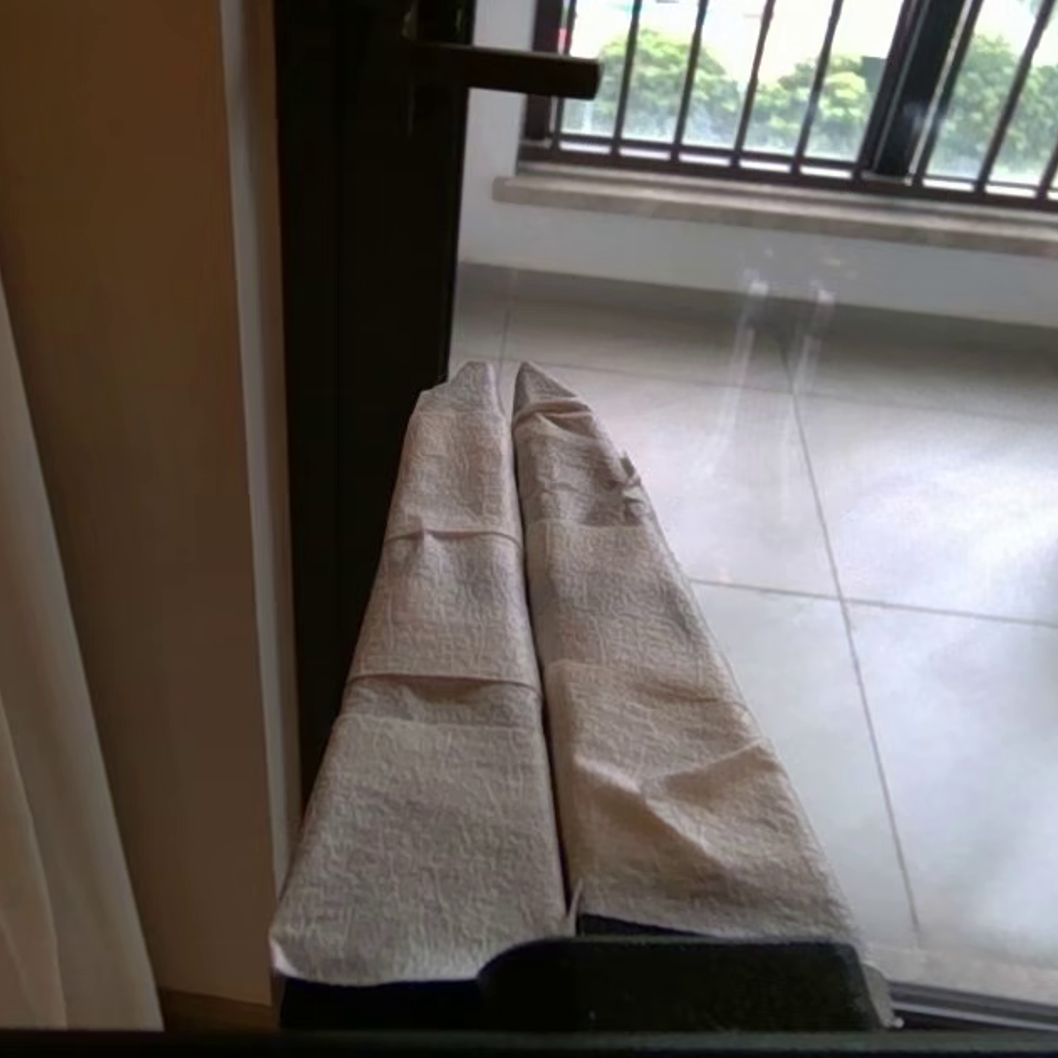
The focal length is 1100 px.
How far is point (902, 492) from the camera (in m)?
1.806
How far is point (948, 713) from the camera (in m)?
1.500
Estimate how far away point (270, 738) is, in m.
0.839
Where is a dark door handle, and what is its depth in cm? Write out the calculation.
Location: (540, 71)
Edges: (412, 60), (598, 80)
Span in pixels = sqrt((598 - 412)**2 + (80 - 60)**2) = 187 px
Physical span ~ 8.9 cm
Distance from the camera = focal length * physical span / span in pixels = 1100 * 8.9 / 187 = 52.4 cm
